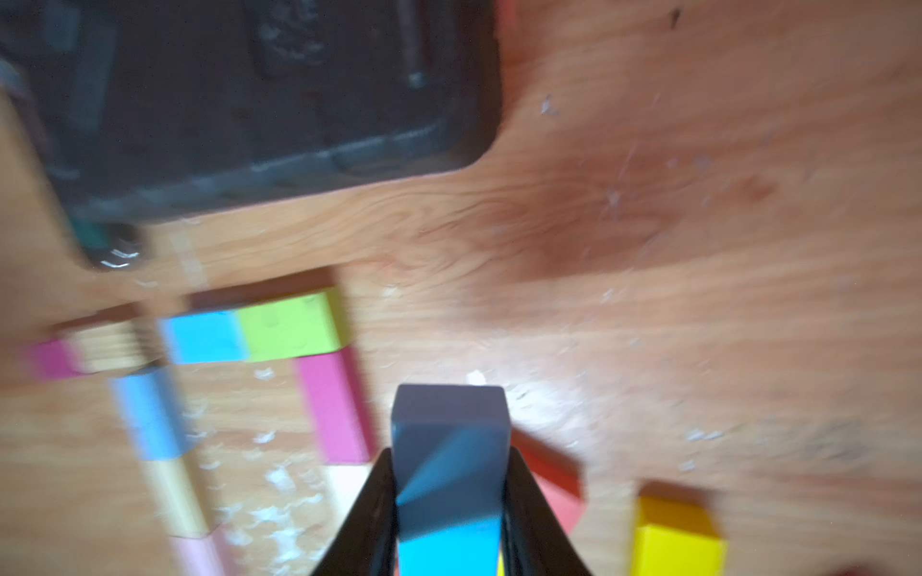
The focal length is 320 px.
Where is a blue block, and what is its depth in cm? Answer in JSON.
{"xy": [145, 394], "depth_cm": 22.2}
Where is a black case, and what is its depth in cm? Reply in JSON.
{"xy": [206, 104], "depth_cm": 10.9}
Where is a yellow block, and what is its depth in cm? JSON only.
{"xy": [680, 545], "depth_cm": 13.6}
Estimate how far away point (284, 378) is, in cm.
20.3
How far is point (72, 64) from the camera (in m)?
0.12
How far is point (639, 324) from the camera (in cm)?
13.7
